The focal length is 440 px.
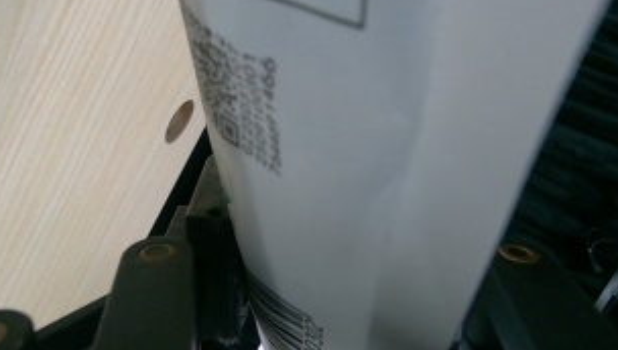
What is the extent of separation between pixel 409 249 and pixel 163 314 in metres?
0.04

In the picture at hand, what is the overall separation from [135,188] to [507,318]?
39.6 cm

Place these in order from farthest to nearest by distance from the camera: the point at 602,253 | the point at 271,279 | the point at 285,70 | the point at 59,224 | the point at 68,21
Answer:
1. the point at 602,253
2. the point at 59,224
3. the point at 68,21
4. the point at 271,279
5. the point at 285,70

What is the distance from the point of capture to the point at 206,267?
8.1 centimetres

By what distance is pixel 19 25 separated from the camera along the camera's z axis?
0.19 m

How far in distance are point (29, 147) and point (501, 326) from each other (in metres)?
0.25

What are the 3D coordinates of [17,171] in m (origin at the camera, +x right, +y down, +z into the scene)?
(-0.166, -0.002, 0.238)

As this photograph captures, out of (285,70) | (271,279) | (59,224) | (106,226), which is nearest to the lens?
(285,70)

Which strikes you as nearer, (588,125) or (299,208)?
(299,208)

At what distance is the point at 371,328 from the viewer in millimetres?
76

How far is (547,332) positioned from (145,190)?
1.403ft

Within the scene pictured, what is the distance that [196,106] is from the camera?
449mm

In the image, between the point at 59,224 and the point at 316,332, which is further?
the point at 59,224

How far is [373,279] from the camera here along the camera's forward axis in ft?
0.23

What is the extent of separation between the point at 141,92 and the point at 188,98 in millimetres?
94

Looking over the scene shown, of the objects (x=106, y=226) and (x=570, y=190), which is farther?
(x=570, y=190)

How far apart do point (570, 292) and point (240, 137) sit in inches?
2.19

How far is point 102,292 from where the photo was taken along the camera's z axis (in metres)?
0.48

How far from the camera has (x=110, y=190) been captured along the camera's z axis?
364 mm

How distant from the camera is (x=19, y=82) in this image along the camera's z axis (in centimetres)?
20.4

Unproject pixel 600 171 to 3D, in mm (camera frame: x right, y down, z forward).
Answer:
(1051, -14, 1684)

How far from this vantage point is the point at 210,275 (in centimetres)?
8.1

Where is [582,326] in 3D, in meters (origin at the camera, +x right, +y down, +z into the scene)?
(0.038, 0.021, 0.065)
